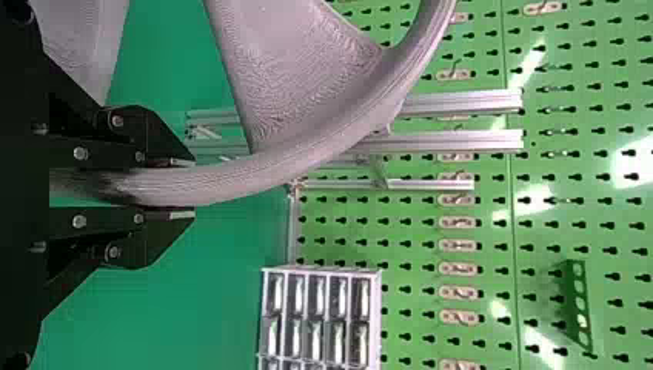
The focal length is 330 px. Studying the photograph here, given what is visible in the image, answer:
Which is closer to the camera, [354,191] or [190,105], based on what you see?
[190,105]

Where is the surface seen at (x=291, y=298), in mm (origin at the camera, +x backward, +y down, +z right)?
(-638, 211, -70)

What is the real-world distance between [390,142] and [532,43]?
2.060 ft

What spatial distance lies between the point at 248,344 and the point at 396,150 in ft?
1.53

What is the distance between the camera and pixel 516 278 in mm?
687

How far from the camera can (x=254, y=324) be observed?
63.3 cm

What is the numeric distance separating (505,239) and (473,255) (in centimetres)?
7.4

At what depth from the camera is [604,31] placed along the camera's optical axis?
2.375 ft

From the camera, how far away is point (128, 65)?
0.36m

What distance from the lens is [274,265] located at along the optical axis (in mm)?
731

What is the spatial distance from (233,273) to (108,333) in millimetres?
239

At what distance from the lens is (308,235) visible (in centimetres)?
80.9

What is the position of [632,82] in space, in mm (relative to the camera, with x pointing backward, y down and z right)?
(-695, -223, 642)

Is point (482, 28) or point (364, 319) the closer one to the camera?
point (364, 319)

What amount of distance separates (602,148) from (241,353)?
825 mm

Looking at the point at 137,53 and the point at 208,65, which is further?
the point at 208,65

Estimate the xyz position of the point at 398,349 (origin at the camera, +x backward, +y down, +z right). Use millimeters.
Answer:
(-717, 349, 152)

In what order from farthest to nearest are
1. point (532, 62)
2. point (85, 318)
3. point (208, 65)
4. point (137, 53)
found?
point (532, 62)
point (208, 65)
point (137, 53)
point (85, 318)

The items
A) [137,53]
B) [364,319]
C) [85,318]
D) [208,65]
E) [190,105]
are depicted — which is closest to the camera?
[85,318]

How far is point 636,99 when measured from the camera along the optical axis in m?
0.69

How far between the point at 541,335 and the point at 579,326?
0.07 meters

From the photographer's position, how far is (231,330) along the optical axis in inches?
21.87

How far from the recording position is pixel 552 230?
685mm
